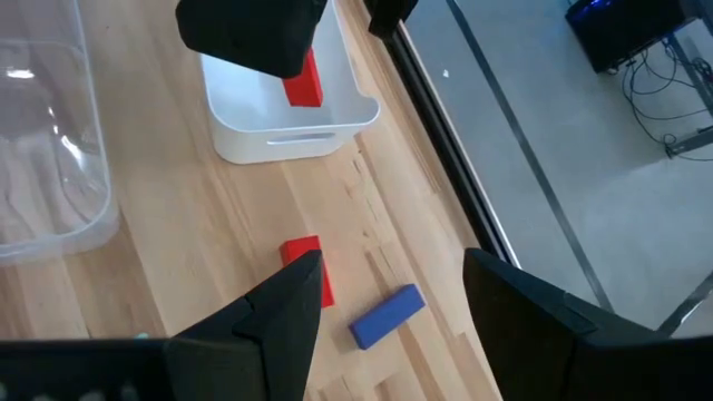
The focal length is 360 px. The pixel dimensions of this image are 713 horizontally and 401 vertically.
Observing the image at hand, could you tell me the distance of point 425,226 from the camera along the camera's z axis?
1.300 ft

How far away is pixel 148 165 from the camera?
0.981 feet

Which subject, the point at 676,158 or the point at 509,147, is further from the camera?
the point at 676,158

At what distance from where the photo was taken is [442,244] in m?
0.399

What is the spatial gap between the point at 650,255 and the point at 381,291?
93.55 inches

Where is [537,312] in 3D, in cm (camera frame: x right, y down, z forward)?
(3.3, 2.1, 6.8)

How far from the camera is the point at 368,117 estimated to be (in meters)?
0.334

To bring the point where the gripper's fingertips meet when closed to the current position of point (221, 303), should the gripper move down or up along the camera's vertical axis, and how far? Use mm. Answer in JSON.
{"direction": "down", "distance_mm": 64}

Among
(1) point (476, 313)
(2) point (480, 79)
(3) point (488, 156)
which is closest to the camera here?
(1) point (476, 313)

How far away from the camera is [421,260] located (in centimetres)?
38.1

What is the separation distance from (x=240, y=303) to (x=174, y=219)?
0.259 m

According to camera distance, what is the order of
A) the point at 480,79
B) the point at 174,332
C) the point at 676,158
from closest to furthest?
the point at 174,332
the point at 480,79
the point at 676,158

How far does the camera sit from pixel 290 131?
27.6 cm

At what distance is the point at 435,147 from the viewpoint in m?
0.433

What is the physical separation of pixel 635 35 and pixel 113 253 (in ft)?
9.807

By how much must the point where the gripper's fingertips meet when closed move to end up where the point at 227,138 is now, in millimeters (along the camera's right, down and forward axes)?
(-116, -67, 169)

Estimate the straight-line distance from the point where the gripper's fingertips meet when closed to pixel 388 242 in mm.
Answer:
263

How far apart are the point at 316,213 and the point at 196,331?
0.288 m

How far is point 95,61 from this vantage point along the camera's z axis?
0.305 metres

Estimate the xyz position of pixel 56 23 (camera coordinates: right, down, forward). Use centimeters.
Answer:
(-26.0, -15.0, 30.1)

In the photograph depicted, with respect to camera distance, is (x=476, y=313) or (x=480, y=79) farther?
(x=480, y=79)

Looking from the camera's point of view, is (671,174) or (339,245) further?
(671,174)

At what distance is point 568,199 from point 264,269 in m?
1.992

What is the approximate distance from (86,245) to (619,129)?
9.305ft

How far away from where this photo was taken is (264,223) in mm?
325

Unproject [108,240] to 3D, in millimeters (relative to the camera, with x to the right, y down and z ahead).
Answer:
(-191, 28, 267)

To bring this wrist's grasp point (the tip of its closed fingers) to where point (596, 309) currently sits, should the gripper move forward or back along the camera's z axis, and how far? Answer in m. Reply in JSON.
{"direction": "back", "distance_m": 0.041}
